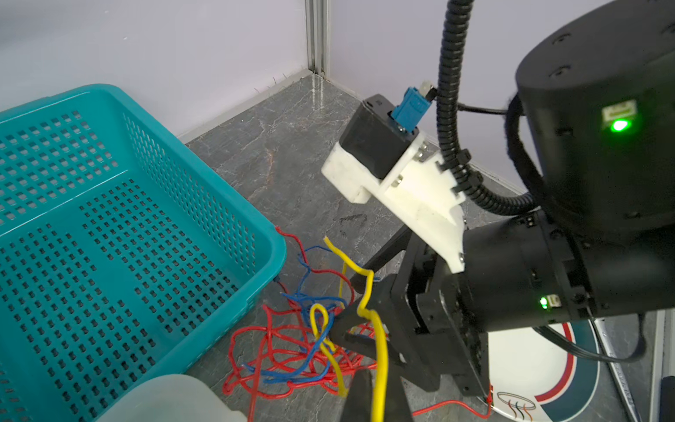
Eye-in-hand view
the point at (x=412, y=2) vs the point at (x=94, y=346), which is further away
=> the point at (x=412, y=2)
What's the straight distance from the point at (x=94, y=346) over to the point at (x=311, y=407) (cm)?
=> Close to 23 cm.
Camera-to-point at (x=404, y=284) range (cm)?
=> 15 cm.
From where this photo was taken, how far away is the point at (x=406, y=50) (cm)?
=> The depth is 53 cm.
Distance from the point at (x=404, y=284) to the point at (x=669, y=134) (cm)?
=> Roughly 11 cm.
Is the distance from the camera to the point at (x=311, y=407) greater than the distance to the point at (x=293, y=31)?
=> No.
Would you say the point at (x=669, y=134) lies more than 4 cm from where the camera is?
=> Yes.
